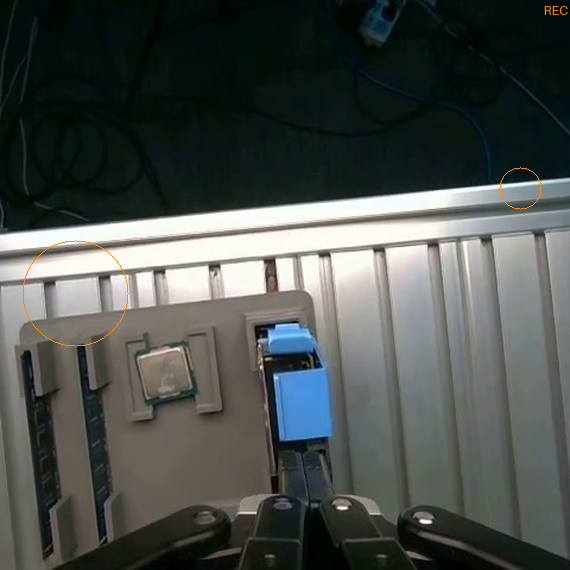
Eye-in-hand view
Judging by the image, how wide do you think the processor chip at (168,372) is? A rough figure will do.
35 millimetres
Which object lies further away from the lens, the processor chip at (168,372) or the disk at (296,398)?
the processor chip
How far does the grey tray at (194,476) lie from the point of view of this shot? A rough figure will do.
329 millimetres
